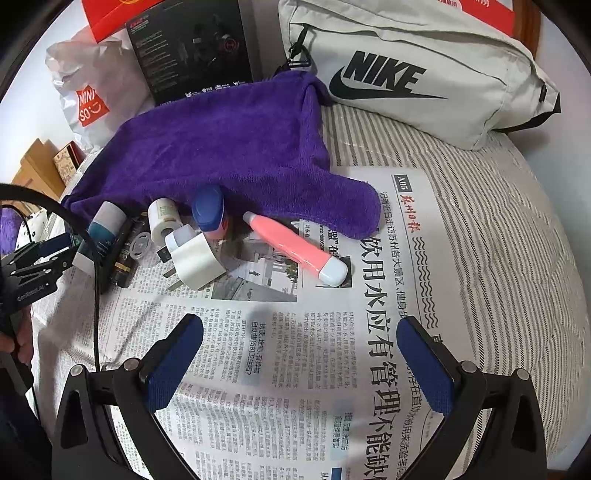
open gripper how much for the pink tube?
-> 1.5cm
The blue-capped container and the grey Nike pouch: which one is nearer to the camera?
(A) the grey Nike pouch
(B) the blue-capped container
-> B
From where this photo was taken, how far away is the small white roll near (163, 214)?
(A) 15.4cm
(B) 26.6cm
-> A
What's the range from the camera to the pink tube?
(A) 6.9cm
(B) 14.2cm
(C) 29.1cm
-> B
